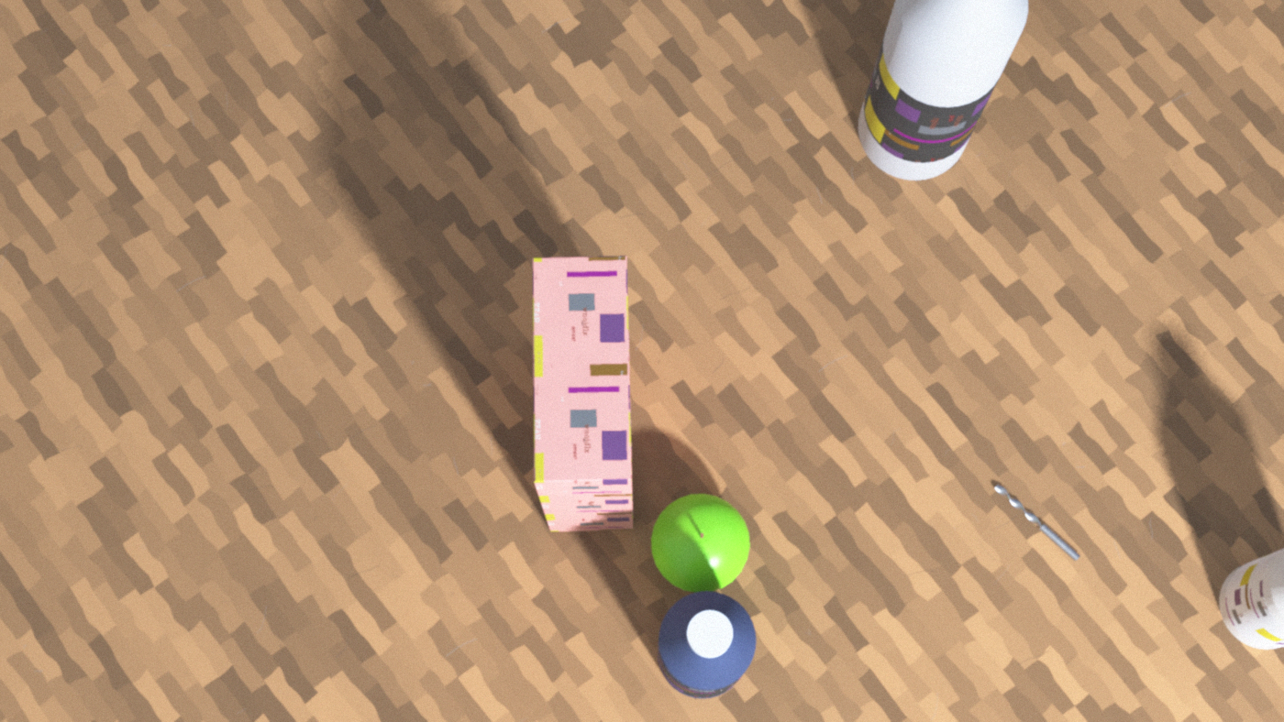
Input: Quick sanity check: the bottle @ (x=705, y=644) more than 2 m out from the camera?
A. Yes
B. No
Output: B.
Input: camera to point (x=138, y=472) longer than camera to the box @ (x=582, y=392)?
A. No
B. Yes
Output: B.
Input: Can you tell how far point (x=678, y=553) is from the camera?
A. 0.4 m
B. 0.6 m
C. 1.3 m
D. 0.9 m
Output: C.
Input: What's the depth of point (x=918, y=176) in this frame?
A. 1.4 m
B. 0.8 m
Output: A.
